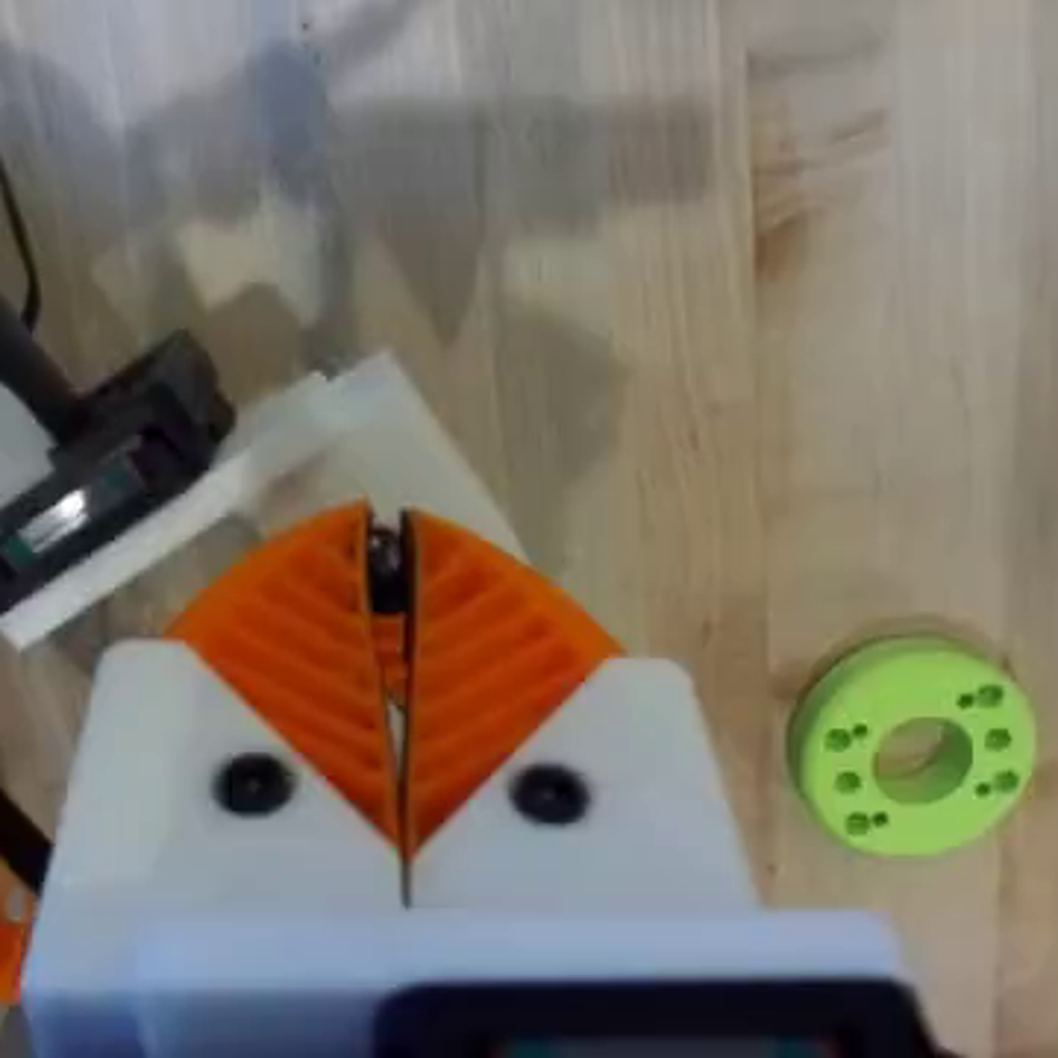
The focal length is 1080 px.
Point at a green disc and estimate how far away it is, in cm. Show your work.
Location: (912, 692)
Opposite edges: (789, 746), (1033, 746)
Size in the image = 1033 − 789 = 244 px
Actual size ≈ 9.0 cm
Distance = focal length × actual size ÷ size in the image = 1080 × 9.0 ÷ 244 = 39.8 cm
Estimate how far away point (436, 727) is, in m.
0.158
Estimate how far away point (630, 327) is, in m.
0.373
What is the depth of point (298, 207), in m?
0.360
